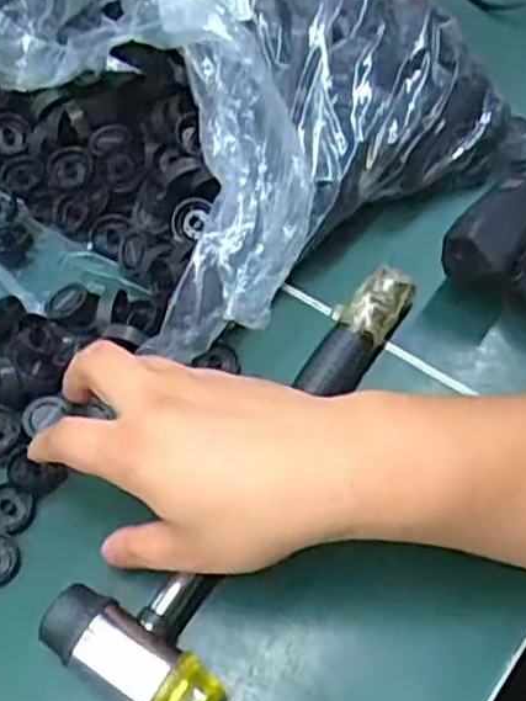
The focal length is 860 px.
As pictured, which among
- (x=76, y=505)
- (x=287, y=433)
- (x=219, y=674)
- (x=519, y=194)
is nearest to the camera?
(x=287, y=433)

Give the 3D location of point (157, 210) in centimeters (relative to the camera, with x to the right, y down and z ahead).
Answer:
(-5.9, -7.8, 47.9)

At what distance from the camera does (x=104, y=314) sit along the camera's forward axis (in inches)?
17.53

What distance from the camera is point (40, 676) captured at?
0.375 meters

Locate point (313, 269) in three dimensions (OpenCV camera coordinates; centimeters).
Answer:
(2.7, -4.4, 47.1)

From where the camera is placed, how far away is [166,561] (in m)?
0.354

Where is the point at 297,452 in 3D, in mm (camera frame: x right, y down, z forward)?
(13, 38, 321)

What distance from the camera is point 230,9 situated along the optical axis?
464 millimetres

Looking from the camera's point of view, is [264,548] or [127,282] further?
[127,282]

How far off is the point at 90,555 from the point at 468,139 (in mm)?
294

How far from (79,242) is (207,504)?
8.50 inches

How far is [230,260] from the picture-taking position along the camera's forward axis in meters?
0.415

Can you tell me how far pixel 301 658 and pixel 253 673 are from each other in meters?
0.022

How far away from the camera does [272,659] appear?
369 mm

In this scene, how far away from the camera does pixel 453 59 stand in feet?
1.550

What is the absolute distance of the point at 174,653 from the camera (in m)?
0.351

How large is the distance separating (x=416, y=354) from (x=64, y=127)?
0.243 metres

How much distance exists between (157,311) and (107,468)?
0.421 feet

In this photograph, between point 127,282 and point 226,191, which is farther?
point 127,282

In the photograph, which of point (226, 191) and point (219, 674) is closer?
point (219, 674)

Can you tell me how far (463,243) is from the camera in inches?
16.47

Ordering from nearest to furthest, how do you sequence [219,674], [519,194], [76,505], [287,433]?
[287,433] < [219,674] < [76,505] < [519,194]

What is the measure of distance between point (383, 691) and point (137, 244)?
0.258 m
